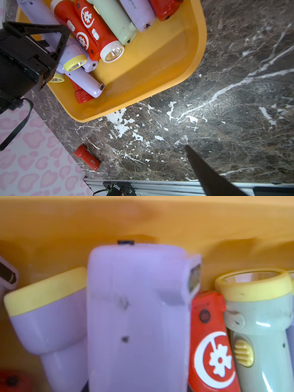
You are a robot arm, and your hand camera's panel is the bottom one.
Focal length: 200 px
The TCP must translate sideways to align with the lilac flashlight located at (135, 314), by 0.1 centimetres to the left.
